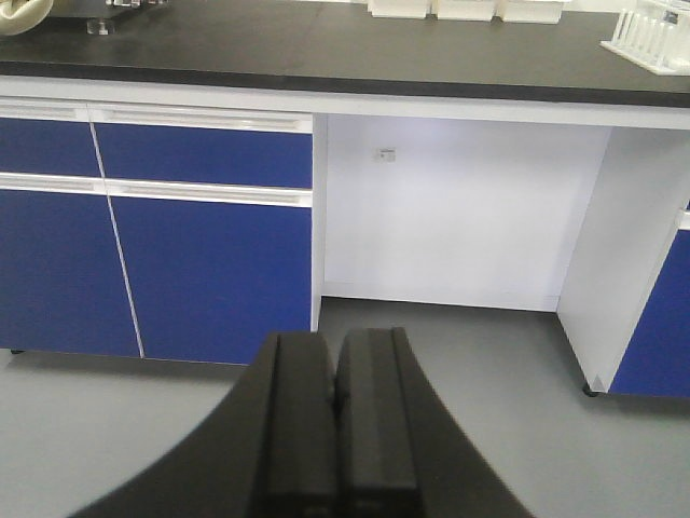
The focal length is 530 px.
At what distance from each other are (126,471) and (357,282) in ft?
2.34

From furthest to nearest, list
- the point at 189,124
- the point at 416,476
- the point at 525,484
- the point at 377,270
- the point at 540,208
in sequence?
the point at 377,270 > the point at 540,208 > the point at 525,484 > the point at 189,124 > the point at 416,476

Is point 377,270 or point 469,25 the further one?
point 377,270

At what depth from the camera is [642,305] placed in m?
1.03

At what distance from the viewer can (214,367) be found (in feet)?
4.22

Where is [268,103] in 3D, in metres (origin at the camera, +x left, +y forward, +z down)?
(0.109, 0.899, -0.222)

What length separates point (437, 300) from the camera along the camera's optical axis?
1487mm

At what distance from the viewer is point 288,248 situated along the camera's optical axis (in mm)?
1064

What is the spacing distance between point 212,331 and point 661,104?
3.118ft

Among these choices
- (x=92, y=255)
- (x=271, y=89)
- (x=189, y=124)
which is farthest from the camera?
(x=92, y=255)

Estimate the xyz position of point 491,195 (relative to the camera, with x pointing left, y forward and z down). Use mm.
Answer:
(-382, 1308, -97)

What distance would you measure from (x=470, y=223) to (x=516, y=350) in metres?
0.33

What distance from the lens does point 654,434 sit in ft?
3.70

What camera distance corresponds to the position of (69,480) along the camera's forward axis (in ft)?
3.40

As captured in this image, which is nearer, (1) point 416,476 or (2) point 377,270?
(1) point 416,476

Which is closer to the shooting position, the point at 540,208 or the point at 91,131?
the point at 91,131

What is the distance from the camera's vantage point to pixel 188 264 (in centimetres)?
110.0

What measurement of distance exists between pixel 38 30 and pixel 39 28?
0.077 ft

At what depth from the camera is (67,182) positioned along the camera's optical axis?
39.93 inches

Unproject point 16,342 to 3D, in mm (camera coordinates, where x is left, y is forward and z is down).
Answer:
(729, 1238, 246)

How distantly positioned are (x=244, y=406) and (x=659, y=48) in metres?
1.09

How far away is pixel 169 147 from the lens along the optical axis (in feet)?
3.17

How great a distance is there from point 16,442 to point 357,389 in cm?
125.8
